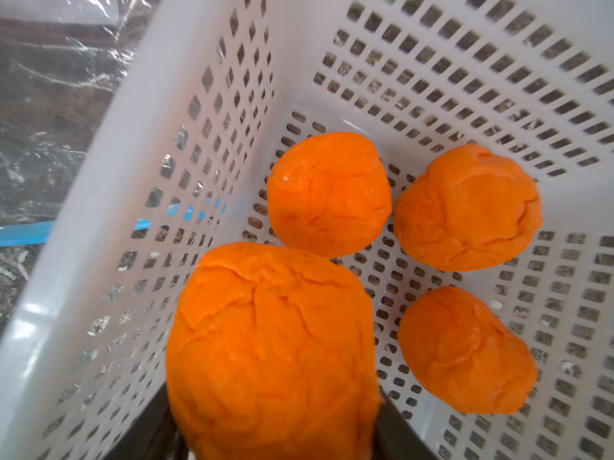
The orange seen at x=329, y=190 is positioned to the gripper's right.
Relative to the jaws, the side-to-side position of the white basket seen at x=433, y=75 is 0.086 meters right.
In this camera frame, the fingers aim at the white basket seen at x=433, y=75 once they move up.
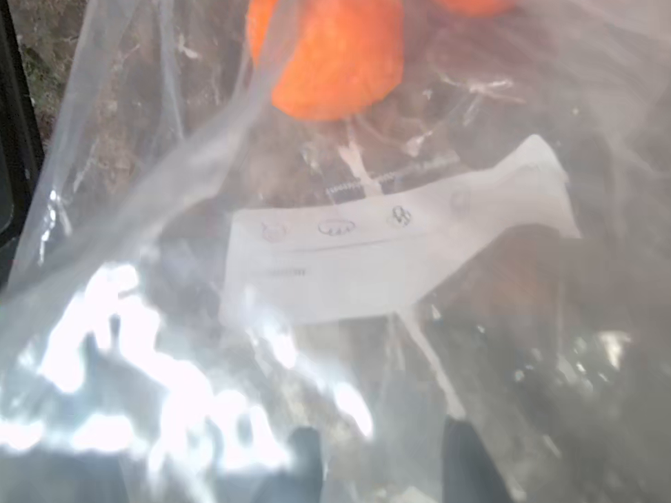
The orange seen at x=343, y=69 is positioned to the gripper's left.
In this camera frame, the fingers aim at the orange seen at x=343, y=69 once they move up.
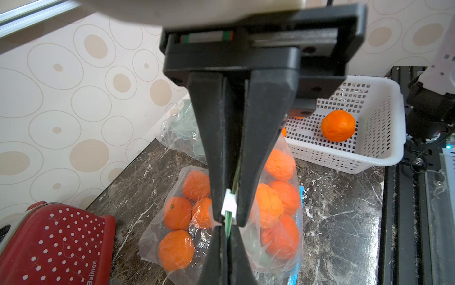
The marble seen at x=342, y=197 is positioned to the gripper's right.
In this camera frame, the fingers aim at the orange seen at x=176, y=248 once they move down.
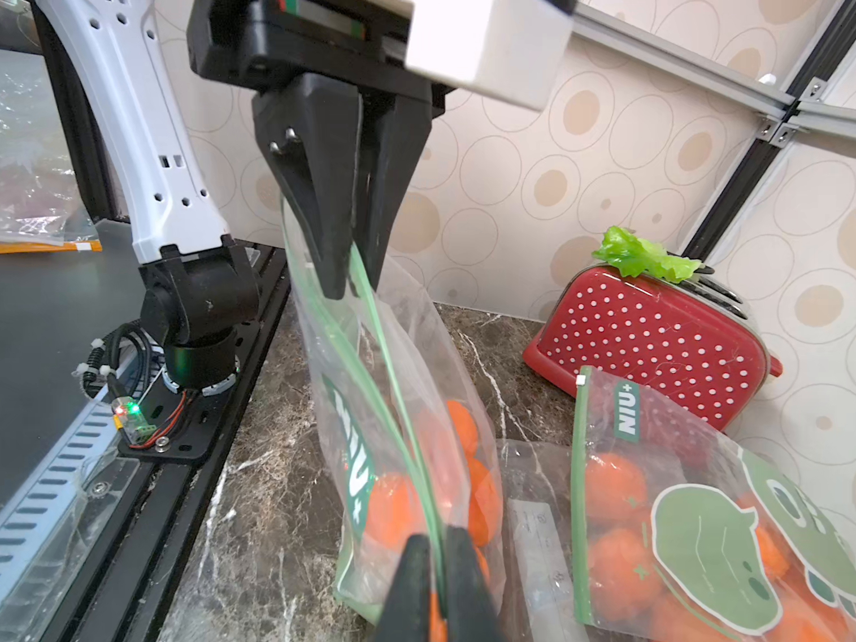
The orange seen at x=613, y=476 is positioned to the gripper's right.
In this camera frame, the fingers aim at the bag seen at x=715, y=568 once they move down.
